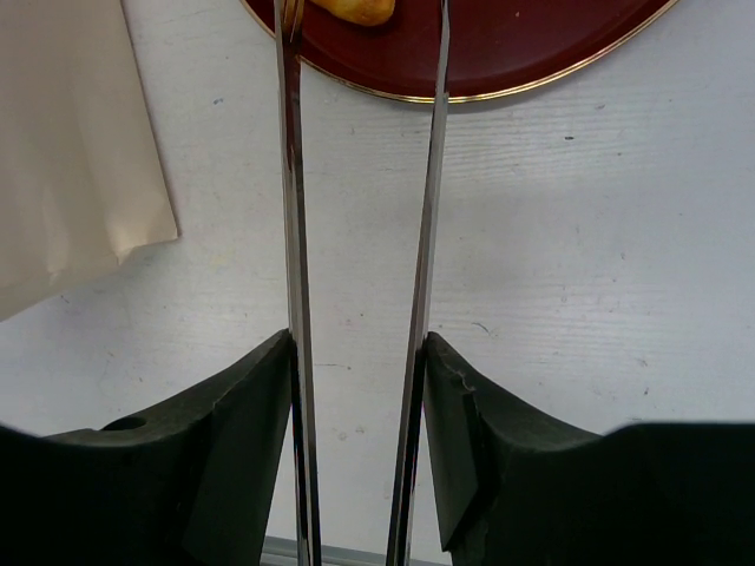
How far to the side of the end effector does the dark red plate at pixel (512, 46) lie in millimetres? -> right: 78
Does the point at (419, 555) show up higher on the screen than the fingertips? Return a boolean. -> false
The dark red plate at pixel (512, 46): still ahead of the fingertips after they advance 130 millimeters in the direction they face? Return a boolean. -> true
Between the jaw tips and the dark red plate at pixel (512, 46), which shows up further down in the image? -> the jaw tips
